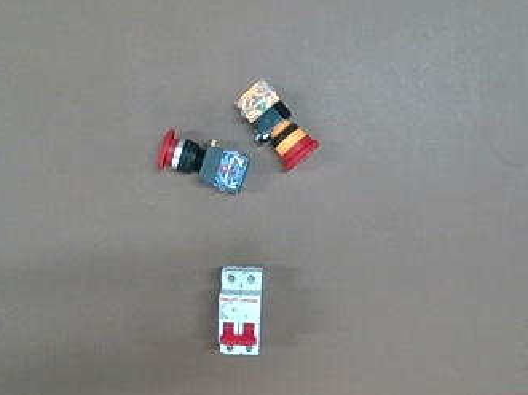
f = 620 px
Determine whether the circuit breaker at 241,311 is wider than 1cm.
Yes
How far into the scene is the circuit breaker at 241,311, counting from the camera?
52.9cm
